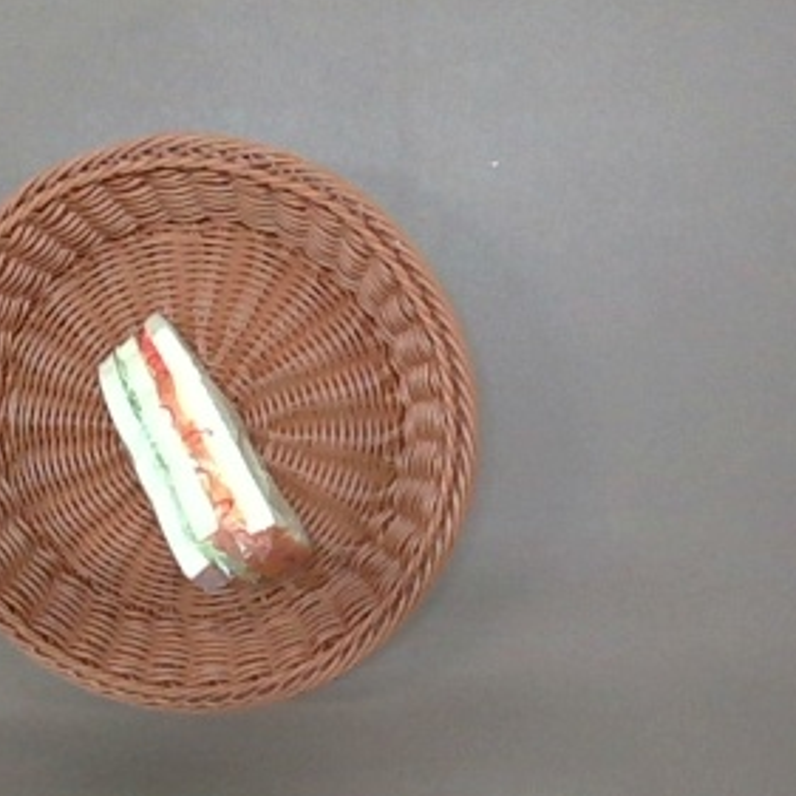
Between the sandwich seen at x=233, y=528 and the basket seen at x=321, y=321, which one has the shorter length in reality?
[A] the sandwich [B] the basket
[A]

From the basket seen at x=321, y=321, in which camera directions and by how much does the sandwich seen at x=233, y=528 lie? Left/right, up/down, forward/back please.
[A] 4.0 cm left, 11.2 cm up, 9.0 cm back [B] 4.0 cm left, 11.2 cm down, 9.0 cm back [C] 4.0 cm right, 11.2 cm down, 9.0 cm back [D] 4.0 cm right, 11.2 cm up, 9.0 cm back
[B]

